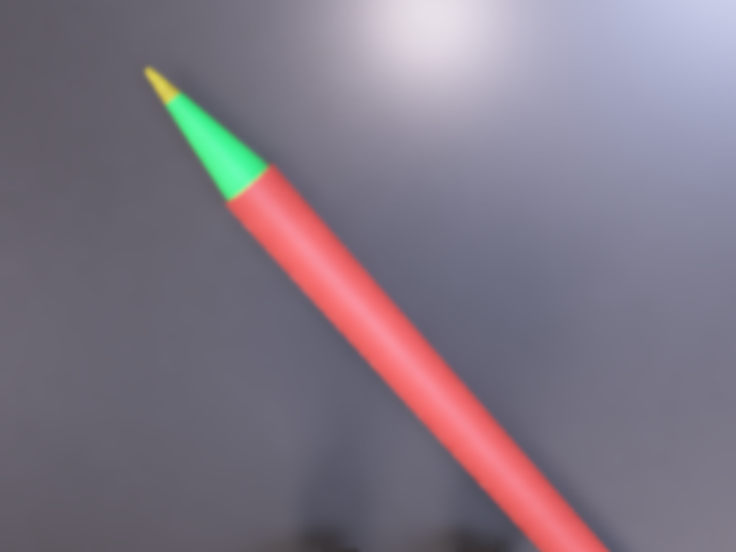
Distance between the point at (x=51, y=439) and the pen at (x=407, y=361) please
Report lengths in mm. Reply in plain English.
Approximately 62 millimeters.
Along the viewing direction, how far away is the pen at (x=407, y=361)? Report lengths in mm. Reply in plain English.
Depth: 109 millimeters.
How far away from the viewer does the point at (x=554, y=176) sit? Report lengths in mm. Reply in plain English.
The point at (x=554, y=176) sits about 105 millimeters away.
